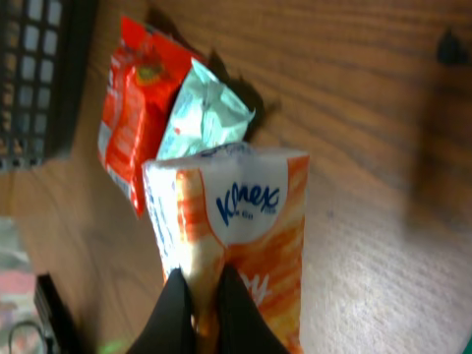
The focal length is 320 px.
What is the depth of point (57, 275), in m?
0.556
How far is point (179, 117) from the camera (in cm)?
24.5
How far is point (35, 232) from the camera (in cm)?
65.8
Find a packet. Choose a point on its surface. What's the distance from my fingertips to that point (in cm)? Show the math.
Where the fingertips would meet: at (195, 292), depth ≈ 9.5 cm
Packet: at (224, 193), depth ≈ 8.5 cm
Ahead = object depth − fingertip depth = 8.5 − 9.5 = -1.0 cm
Right of the fingertips ≈ 0.8 cm
Down from the fingertips ≈ -3.0 cm
Distance = √(ahead² + right² + down²) = √((-1.0)² + 0.8² + (-3.0)²) = 3.3 cm
